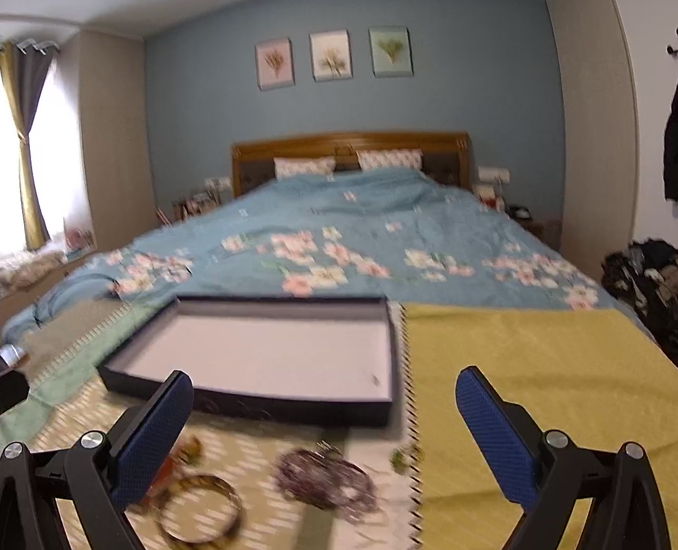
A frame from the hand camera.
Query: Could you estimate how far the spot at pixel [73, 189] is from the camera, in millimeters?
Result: 1878 millimeters
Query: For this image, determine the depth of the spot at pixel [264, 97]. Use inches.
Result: 88.1 inches
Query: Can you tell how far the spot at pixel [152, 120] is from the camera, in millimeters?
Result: 2427 millimeters
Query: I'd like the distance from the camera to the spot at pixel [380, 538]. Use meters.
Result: 0.145 meters
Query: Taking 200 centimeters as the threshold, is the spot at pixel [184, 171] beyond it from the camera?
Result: Yes
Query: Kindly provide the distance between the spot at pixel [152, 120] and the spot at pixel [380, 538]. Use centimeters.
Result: 331.8 centimeters
